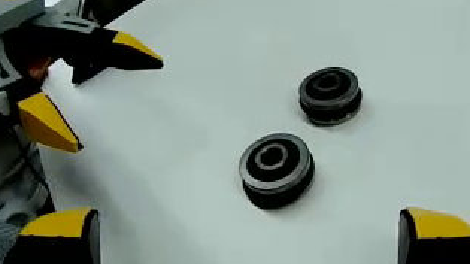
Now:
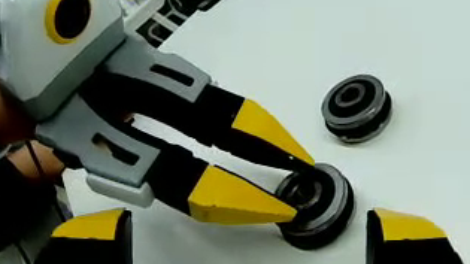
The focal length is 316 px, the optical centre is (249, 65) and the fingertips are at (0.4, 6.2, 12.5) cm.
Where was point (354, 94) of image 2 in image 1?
[331, 82]
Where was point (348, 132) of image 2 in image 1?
[318, 113]
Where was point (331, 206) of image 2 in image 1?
[293, 173]
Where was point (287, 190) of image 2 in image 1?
[256, 150]
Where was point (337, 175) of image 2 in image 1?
[304, 148]
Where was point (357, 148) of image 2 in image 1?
[323, 129]
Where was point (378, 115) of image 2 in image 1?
[348, 105]
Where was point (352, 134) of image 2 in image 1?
[321, 117]
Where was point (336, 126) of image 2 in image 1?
[309, 105]
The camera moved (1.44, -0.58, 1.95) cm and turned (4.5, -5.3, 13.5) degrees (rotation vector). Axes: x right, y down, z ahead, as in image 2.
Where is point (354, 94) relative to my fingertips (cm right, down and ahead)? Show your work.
Same point in image 1: (331, 82)
Lens distortion: too large to triangulate
Estimated depth ≈ 18.3 cm
Right of the camera ≈ 6.3 cm
Down from the camera ≈ 1.7 cm
Offset = (right, down, depth) - fingertips = (6.3, 1.7, 18.3) - (0.4, 6.2, 12.5) = (5.9, -4.5, 5.8) cm
Between the fingers? no
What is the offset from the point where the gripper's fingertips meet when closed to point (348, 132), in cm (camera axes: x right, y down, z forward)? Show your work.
Same point in image 1: (318, 113)
Lens distortion: too large to triangulate
Estimated depth ≈ 17.3 cm
Right of the camera ≈ 5.7 cm
Down from the camera ≈ 3.8 cm
Offset = (right, down, depth) - fingertips = (5.7, 3.8, 17.3) - (0.4, 6.2, 12.5) = (5.3, -2.4, 4.8) cm
Between the fingers? no
